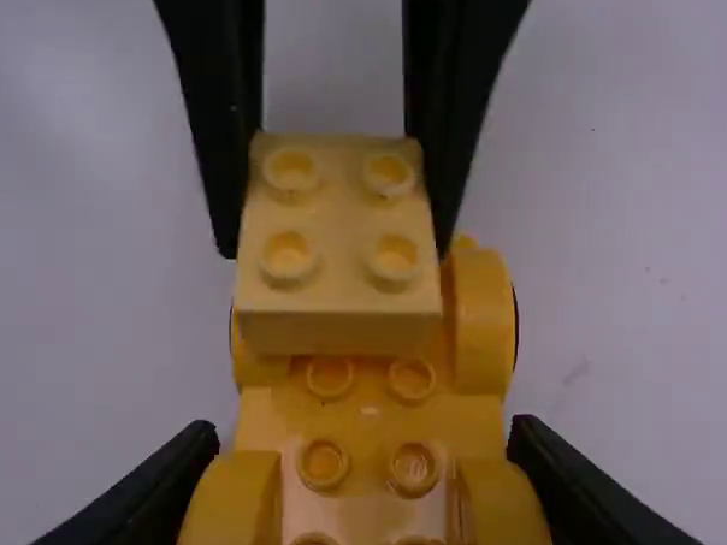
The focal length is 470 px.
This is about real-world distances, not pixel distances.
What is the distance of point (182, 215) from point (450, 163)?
3.87 inches

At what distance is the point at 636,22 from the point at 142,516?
0.252m

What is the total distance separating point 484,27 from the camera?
0.228ft

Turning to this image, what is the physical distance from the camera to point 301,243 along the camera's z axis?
0.247ft

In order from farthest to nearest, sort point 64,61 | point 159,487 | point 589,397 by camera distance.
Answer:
point 64,61 > point 589,397 > point 159,487

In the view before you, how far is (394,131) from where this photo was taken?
168 millimetres

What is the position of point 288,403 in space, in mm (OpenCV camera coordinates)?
(-14, 24, 87)

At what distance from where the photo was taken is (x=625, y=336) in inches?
4.77

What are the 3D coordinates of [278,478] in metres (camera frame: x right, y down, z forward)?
(-0.014, 0.035, 0.080)

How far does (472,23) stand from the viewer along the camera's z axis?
0.069m

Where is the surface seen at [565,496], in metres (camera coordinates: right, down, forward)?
(0.030, 0.033, 0.068)

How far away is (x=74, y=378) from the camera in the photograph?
0.386ft

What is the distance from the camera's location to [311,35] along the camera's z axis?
8.04 inches

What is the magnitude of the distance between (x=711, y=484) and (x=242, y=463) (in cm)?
9.9

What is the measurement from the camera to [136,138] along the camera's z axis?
6.62 inches

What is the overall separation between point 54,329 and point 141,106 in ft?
0.311

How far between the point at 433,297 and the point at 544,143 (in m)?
0.114

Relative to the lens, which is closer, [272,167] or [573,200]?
[272,167]

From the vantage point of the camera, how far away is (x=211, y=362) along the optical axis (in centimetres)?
11.9

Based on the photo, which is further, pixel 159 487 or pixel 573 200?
pixel 573 200

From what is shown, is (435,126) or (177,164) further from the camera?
(177,164)

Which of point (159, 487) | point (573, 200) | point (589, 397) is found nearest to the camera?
point (159, 487)
